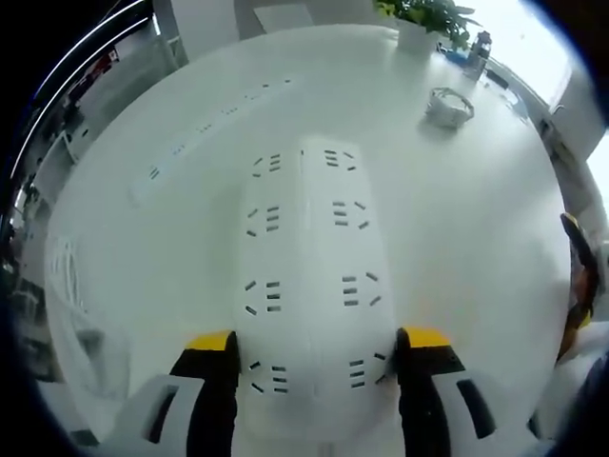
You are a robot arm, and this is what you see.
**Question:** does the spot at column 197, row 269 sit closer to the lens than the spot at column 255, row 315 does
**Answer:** Nope

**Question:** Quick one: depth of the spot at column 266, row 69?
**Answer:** 10.9 inches

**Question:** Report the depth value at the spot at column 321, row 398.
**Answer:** 3.3 inches

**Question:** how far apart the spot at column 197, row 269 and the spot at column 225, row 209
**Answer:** 2.2 inches

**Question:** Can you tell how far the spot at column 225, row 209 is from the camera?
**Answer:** 6.4 inches

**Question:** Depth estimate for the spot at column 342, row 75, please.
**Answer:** 10.2 inches

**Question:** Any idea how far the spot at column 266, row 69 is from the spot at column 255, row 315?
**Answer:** 16.2 inches

